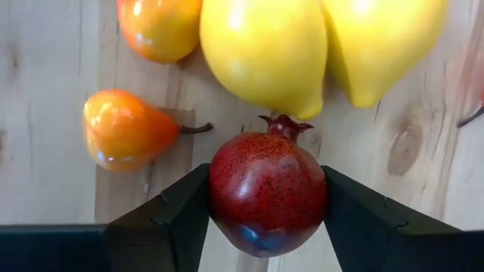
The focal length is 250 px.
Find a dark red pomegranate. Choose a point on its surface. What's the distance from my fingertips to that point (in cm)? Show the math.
Where the fingertips would meet: pixel (266, 180), depth ~ 11.0 cm
Dark red pomegranate: pixel (268, 196), depth ~ 7.7 cm
Forward = object depth - fingertip depth = 7.7 - 11.0 = -3.3 cm
Right of the fingertips ~ -0.2 cm
Down from the fingertips ~ -0.1 cm
Straight-line distance = sqrt(forward**2 + right**2 + down**2) = sqrt((-3.3)**2 + (-0.2)**2 + (-0.1)**2) = 3.3 cm
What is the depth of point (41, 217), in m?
0.113
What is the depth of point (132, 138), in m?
0.091
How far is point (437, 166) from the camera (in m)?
0.131
